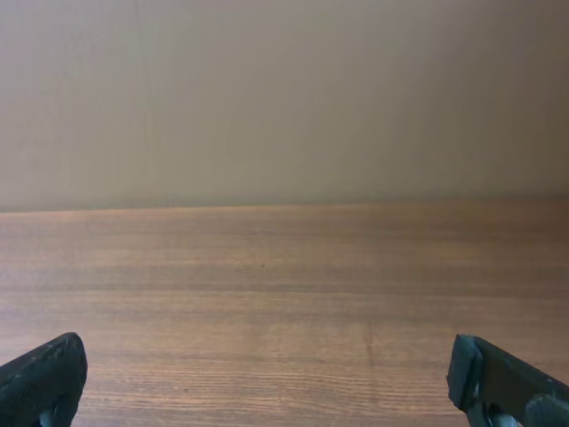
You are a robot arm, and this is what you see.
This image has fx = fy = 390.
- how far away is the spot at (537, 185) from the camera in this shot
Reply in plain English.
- The estimated depth of the spot at (537, 185) from the camera is 24.1 inches.
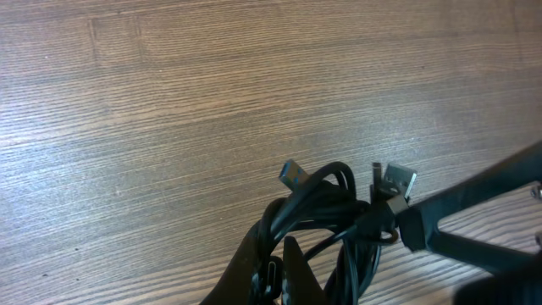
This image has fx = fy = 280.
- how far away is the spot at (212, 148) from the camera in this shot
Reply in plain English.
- The estimated depth of the spot at (212, 148) from the camera is 9.7 inches.
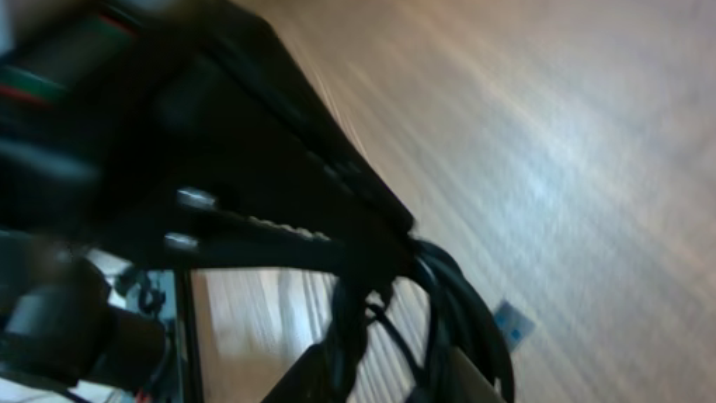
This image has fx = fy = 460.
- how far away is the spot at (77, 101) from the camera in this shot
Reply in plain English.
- The estimated depth of the spot at (77, 101) from the camera is 3.3 inches.
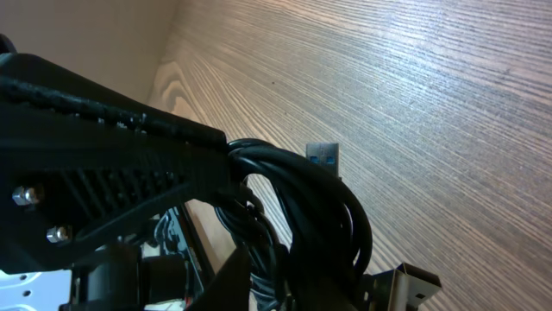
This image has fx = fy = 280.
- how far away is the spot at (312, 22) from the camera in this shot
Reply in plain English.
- The estimated depth of the spot at (312, 22) from the camera is 12.2 inches.
